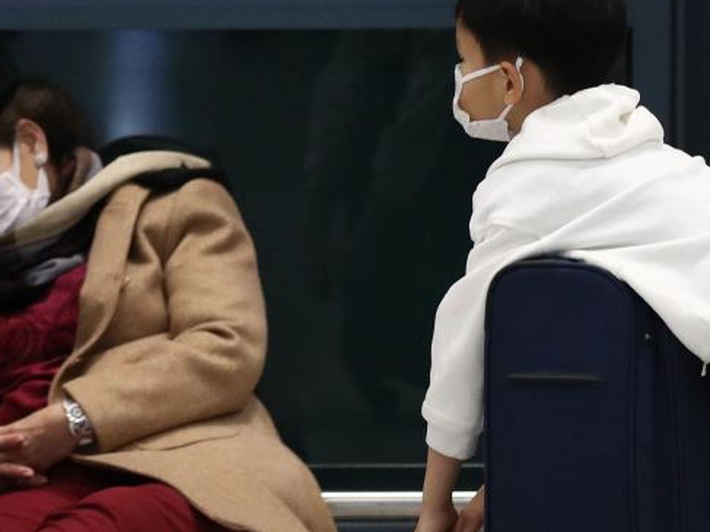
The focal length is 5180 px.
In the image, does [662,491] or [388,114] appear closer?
[662,491]

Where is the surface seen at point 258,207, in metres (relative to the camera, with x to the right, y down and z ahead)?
(-0.18, -0.11, 9.42)

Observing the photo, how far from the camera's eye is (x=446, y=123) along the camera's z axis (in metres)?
9.41

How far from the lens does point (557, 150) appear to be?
21.5 ft

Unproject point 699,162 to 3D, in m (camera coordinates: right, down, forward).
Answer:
(0.44, -0.13, 6.68)

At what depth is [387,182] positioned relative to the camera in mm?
9453

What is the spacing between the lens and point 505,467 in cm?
655

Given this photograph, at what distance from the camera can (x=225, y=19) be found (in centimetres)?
916

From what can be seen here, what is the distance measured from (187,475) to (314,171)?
1.32 meters

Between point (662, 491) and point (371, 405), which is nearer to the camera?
point (662, 491)

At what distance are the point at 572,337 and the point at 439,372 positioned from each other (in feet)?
0.97

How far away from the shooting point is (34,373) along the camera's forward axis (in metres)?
8.59

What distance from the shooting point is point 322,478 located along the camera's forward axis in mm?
9486

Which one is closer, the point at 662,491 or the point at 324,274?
the point at 662,491

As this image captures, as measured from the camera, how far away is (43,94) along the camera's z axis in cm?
868

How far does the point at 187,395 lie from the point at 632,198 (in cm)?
204

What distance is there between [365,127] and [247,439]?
107cm

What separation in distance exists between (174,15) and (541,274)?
276 cm

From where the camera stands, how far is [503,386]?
21.5 feet

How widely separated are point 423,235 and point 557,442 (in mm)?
3006

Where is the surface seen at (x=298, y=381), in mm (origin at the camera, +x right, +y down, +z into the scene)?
(-104, 211, 9474)
